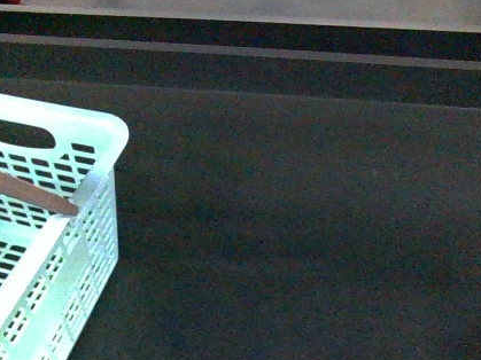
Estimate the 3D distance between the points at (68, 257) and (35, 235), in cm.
5.6
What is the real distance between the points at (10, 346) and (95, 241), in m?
0.144
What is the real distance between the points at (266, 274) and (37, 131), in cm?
31.6
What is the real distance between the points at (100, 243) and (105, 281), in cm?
6.6
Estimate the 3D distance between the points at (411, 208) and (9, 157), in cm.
53.9
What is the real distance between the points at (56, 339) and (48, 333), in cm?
2.3
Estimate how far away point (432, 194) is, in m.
0.625
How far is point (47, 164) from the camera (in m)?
0.494
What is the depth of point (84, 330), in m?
0.487
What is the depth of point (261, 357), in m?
0.486
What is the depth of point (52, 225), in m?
0.342
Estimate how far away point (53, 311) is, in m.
0.411
